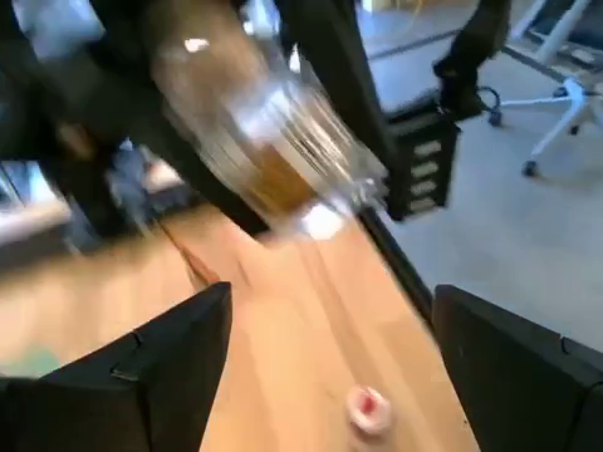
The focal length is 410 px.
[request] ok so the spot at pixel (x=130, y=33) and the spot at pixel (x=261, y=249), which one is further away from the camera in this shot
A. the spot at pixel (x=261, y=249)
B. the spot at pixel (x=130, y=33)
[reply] A. the spot at pixel (x=261, y=249)
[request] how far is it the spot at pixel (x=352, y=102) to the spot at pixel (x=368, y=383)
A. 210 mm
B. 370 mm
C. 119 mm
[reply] B. 370 mm
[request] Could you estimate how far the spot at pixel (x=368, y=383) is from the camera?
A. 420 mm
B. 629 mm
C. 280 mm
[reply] A. 420 mm
